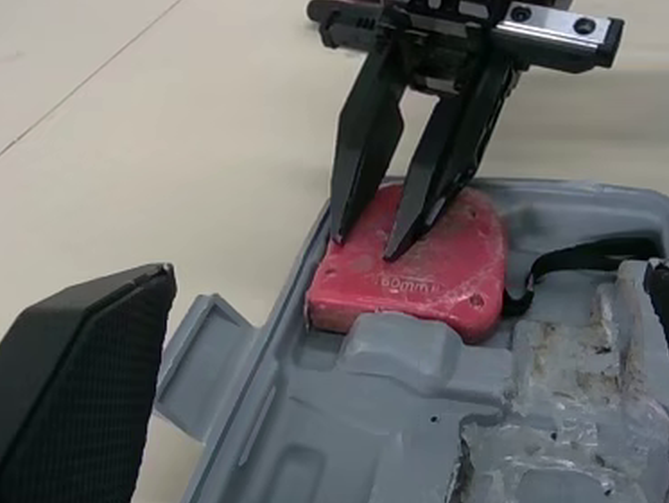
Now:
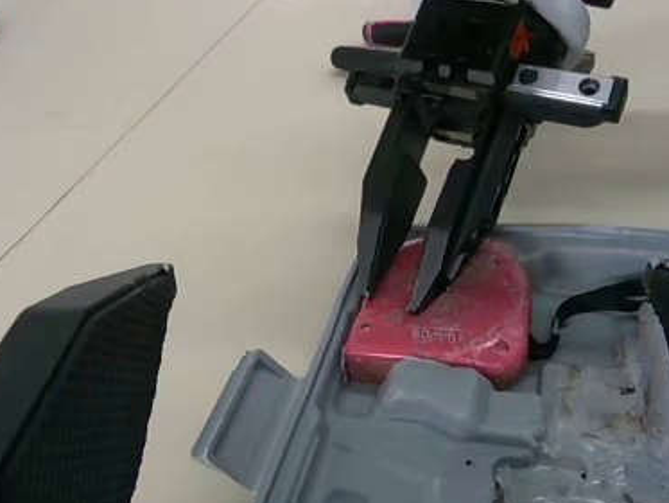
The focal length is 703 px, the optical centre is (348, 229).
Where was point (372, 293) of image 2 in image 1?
[343, 237]
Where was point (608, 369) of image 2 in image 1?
[584, 328]
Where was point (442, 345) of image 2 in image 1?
[414, 296]
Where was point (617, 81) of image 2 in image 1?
[614, 22]
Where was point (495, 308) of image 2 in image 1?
[470, 260]
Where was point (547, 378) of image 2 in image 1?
[520, 334]
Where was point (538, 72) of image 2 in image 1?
[532, 10]
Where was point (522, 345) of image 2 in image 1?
[497, 301]
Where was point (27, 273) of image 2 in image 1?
out of view
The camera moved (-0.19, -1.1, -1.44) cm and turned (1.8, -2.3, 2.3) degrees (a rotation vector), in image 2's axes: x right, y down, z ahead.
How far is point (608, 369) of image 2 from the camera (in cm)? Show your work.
Same point in image 1: (584, 328)
Lens distortion: small
With the camera's turn undone = (584, 328) rotated by (-1.8, 2.3, -2.3) degrees = (621, 342)
Disparity in y = 342 - 369 = -27 px
Pixels from centre = 342 - 229 = 113 px
Depth = (focal length * move down - pixels from centre * move ahead) / disparity = (703 * (-1.1) - 113 * (-1.44)) / (-27) = (-773.3 - (-162.72)) / (-27) = -610.58 / (-27) = 22.6 cm
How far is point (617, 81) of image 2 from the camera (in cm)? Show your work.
Same point in image 1: (614, 22)
Lens distortion: small
With the camera's turn undone = (614, 22) rotated by (-1.8, 2.3, -2.3) degrees = (636, 32)
Disparity in y = 32 - 81 = -49 px
Pixels from centre = 32 - 229 = -197 px
Depth = (focal length * move down - pixels from centre * move ahead) / disparity = (703 * (-1.1) - (-197) * (-1.44)) / (-49) = (-773.3 - 283.68) / (-49) = -1056.98 / (-49) = 21.6 cm
